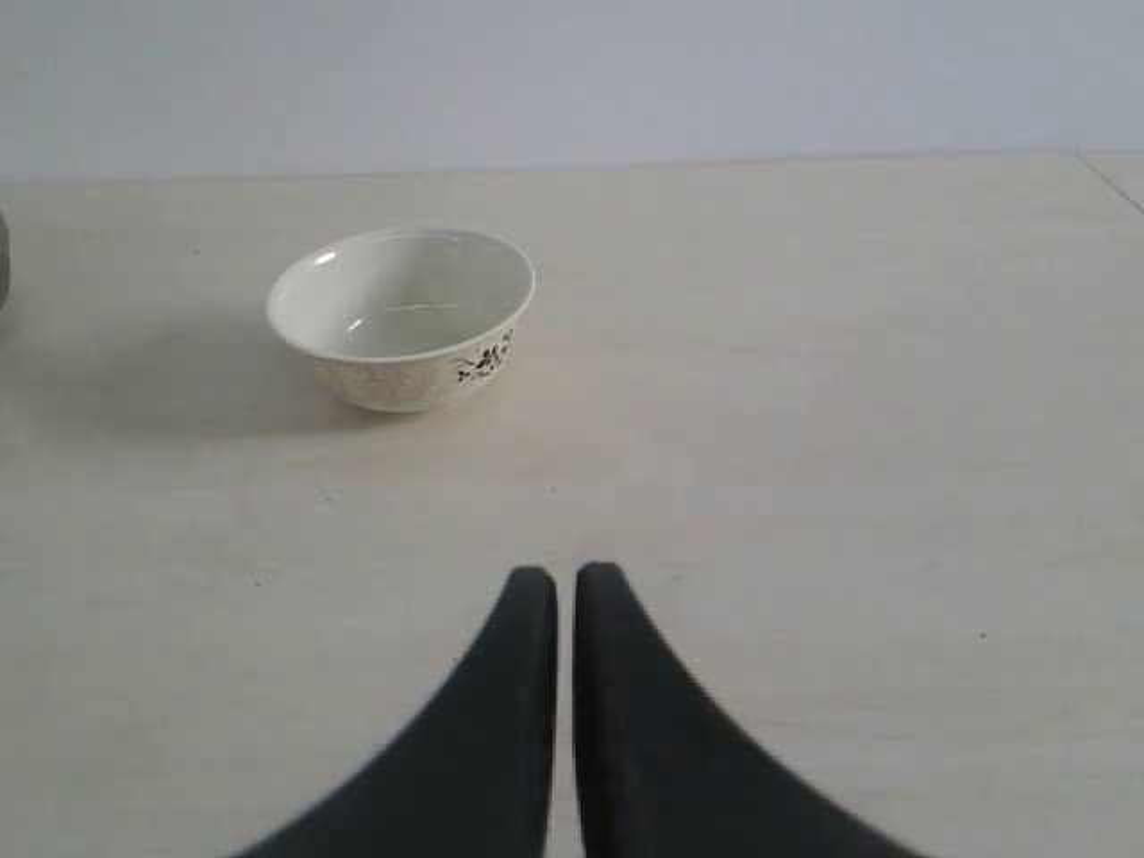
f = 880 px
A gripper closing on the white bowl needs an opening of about 11.0 cm.
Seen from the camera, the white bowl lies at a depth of 47.2 cm.
